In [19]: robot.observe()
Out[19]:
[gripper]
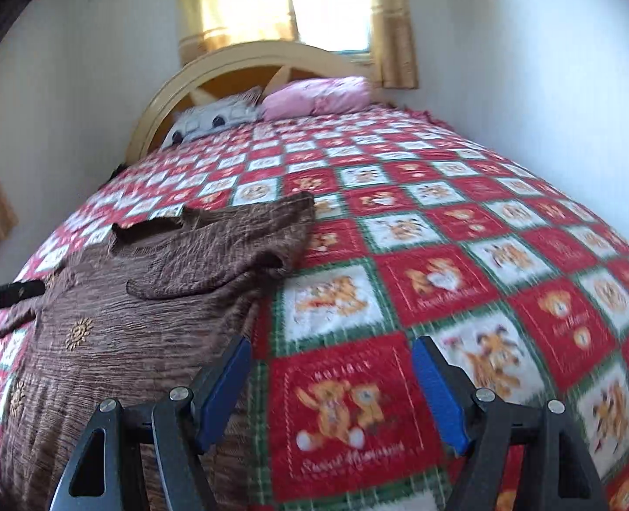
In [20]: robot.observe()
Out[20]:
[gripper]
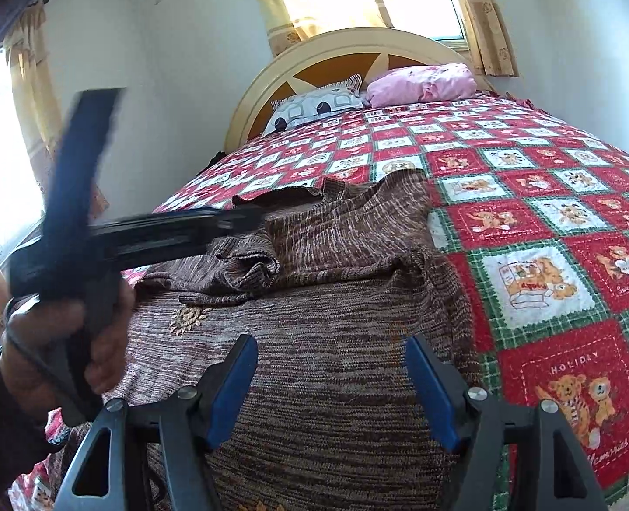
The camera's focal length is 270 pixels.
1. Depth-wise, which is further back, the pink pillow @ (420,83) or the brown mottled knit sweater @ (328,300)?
The pink pillow.
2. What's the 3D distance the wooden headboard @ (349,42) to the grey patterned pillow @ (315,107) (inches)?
22 in.
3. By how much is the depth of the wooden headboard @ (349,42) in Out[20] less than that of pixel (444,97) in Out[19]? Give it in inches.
13 in.
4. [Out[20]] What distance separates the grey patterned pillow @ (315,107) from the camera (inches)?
51 in.
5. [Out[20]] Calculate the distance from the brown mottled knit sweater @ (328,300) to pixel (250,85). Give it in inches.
74 in.
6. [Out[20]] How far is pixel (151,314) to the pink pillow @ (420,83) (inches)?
53 in.
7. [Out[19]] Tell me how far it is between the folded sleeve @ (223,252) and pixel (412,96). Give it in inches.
73 in.
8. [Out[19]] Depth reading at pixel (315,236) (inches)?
12 in.
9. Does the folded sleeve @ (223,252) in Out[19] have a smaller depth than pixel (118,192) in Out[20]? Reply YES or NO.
YES.
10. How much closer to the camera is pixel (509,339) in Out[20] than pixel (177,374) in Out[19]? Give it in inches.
2 in.
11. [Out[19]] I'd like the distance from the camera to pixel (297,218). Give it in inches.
13 in.
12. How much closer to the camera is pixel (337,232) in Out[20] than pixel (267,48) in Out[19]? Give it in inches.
40 in.
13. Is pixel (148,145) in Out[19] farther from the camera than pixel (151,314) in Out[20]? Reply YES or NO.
YES.
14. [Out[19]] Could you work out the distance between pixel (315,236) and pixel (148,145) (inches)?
74 in.
